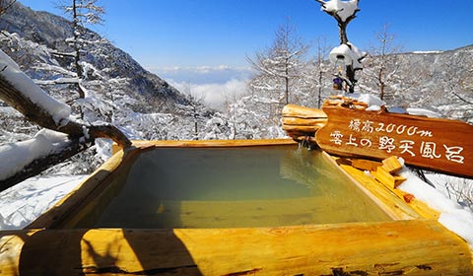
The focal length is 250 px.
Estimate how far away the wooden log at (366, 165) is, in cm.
289.5
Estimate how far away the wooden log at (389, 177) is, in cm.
236.3
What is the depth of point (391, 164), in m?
2.431
